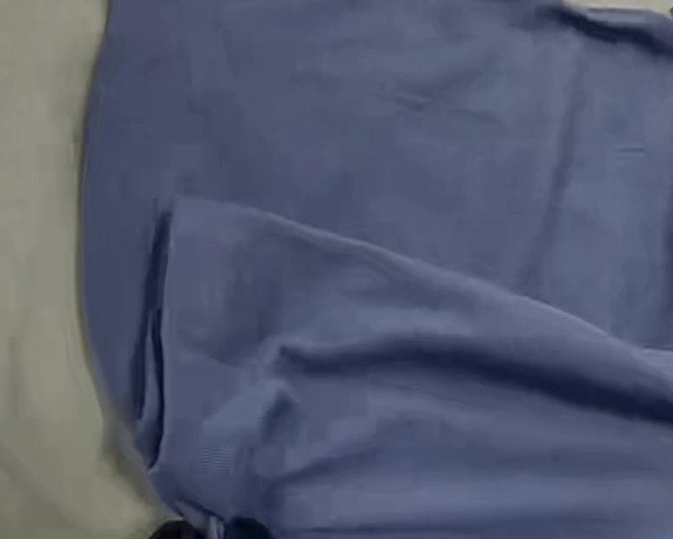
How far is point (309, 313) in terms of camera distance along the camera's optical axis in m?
0.126

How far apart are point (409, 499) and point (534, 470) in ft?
0.145

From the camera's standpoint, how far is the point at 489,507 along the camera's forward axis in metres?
0.128

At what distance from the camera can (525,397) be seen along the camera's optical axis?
0.141 meters

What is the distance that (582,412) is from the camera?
0.476 feet

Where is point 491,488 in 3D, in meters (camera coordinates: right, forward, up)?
(0.047, 0.130, -0.060)

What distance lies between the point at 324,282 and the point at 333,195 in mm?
28

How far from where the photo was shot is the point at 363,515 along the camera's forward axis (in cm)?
11.5

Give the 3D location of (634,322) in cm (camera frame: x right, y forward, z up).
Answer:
(11.1, 16.3, -1.6)

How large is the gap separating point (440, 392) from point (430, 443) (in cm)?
1.4

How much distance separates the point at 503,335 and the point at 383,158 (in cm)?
6.3

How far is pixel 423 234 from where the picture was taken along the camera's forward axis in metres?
0.148

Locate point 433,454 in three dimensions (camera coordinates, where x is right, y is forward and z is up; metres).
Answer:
(0.028, 0.127, -0.049)

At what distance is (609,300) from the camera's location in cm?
16.1

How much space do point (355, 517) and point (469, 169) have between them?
0.365ft

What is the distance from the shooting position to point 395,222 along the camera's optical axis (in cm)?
14.6

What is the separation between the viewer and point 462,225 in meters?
0.153

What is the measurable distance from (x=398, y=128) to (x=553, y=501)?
12.6 centimetres
